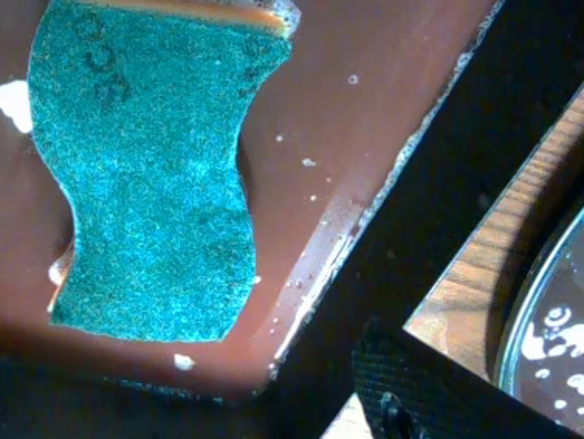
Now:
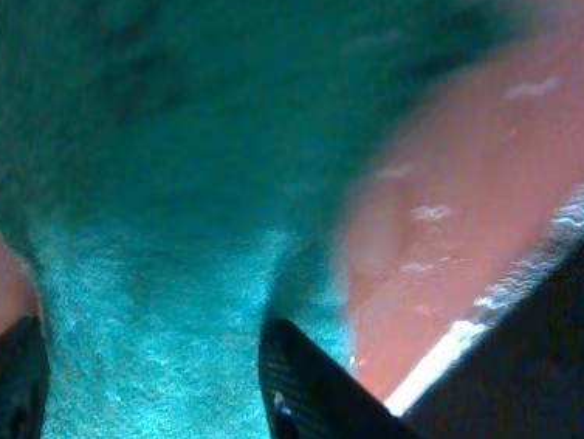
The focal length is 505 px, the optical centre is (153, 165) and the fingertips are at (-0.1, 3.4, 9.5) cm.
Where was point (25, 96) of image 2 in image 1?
[59, 99]
